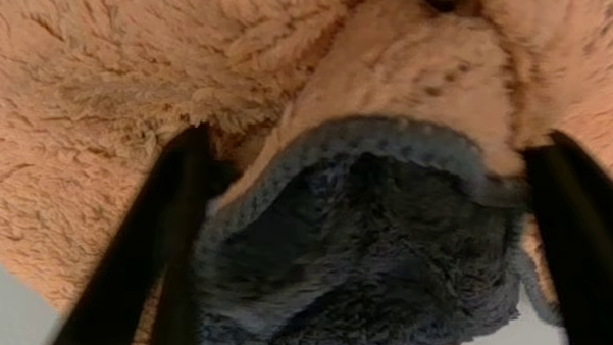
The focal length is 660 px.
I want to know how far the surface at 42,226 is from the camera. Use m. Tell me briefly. The surface at 42,226 has a depth from the camera of 0.12m.
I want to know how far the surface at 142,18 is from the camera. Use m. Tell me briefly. The surface at 142,18 has a depth from the camera of 0.10m.
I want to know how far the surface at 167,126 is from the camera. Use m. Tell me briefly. The surface at 167,126 has a depth from the camera of 0.11m.
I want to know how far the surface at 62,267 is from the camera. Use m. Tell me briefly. The surface at 62,267 has a depth from the camera of 0.13m.
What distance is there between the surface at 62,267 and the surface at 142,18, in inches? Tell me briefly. The real-world distance between the surface at 62,267 and the surface at 142,18 is approximately 2in.
